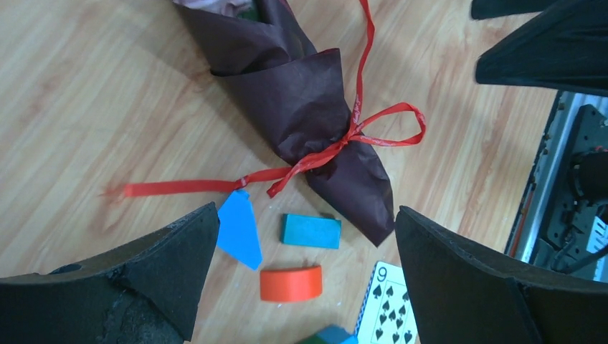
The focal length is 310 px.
1. With y measured upward from the image's bottom edge, which of the dark maroon paper cone or the teal block at (309, 231) comes first when sorting by y descending?
the dark maroon paper cone
2. If you pan a magnifier upward starting at the photo's bottom edge, which of the dark maroon paper cone or the teal block at (309, 231) does it pass over first?
the teal block
